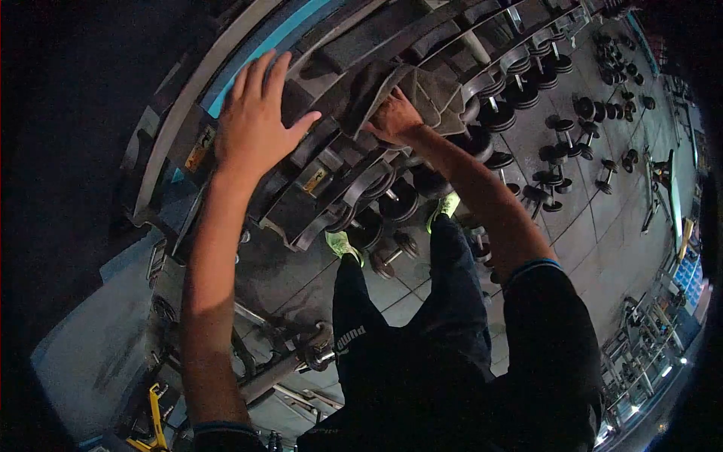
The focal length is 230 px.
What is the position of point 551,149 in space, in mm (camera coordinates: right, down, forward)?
(1161, -497, 1008)

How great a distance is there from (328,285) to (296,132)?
1.251m

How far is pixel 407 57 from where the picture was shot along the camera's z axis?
0.451 m

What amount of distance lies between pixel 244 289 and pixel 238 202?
4.933 ft

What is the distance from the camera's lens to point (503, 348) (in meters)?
0.399

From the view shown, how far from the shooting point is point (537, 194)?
3.674 ft

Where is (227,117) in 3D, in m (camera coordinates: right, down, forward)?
(-0.153, -0.129, 0.211)

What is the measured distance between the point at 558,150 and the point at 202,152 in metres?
1.661

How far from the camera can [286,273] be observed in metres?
1.423

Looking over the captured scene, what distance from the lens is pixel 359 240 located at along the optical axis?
1053mm

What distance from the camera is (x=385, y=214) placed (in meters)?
1.049

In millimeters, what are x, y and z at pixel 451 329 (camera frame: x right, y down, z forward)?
(212, 234, 488)

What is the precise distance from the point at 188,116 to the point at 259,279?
53.75 inches

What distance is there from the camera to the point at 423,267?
4.521 feet

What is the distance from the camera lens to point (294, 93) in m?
0.228

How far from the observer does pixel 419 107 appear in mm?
469

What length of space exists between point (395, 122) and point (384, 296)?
111.5 cm
